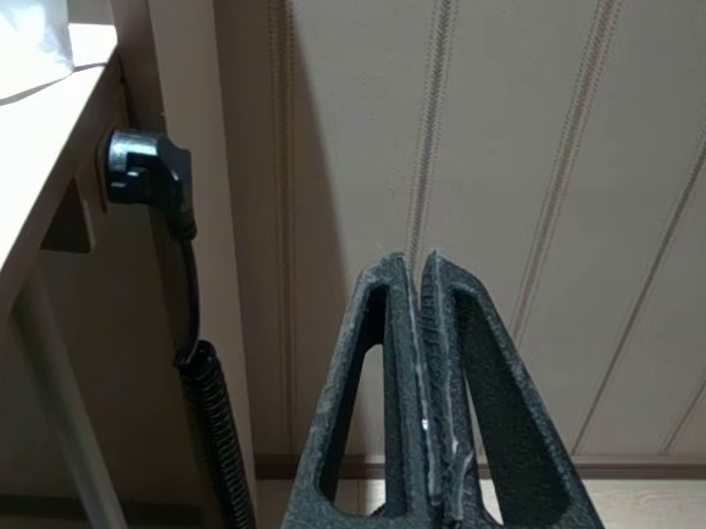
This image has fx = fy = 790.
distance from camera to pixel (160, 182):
398 mm
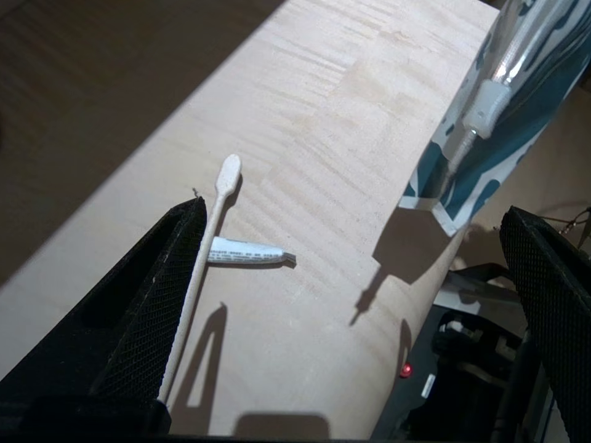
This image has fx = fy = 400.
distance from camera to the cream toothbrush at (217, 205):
227 mm
